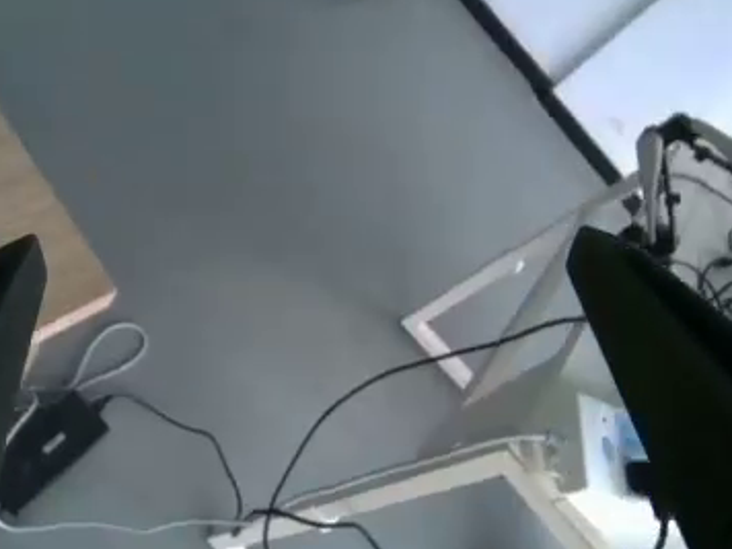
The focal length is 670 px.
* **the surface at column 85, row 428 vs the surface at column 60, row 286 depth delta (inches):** 29
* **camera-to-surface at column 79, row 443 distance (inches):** 46
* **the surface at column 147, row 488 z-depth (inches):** 48
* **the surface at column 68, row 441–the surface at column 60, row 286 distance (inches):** 33
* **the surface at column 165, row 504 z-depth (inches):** 49
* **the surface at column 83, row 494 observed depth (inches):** 45
